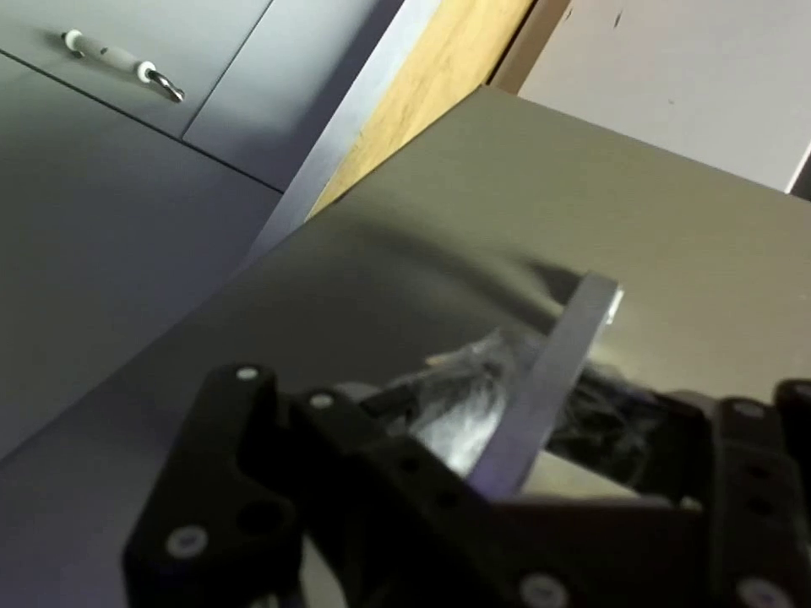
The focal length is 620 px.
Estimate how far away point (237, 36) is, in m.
0.54
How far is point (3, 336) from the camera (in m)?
0.50
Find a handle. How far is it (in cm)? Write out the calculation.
Pixel: (87, 47)
Edge pixels: (61, 35), (181, 89)
Size in pixels = sqrt((181 - 61)^2 + (89 - 35)^2) = 132 px
Real size: about 12.0 cm
Depth = focal length * real size / size in pixels = 620 * 12.0 / 132 = 56.4 cm
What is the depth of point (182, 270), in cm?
48.3
